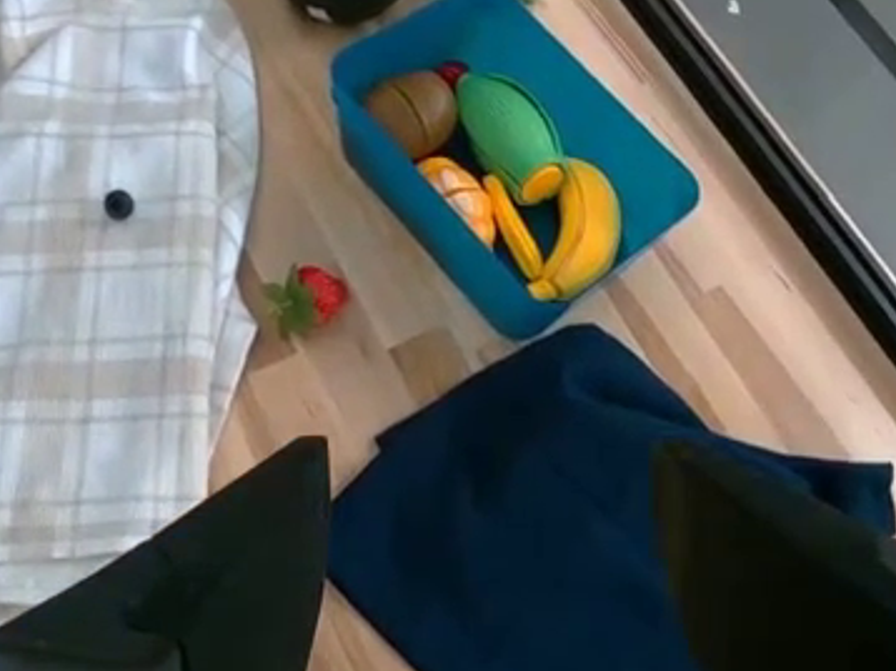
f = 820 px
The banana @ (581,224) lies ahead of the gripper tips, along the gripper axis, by 35.6 centimetres.
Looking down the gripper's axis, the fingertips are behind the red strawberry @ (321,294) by 30.6 centimetres.
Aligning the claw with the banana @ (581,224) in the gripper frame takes 7.7 centimetres to the right and 5.0 centimetres down.
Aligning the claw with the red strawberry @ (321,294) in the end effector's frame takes 6.4 centimetres to the left and 7.6 centimetres down.
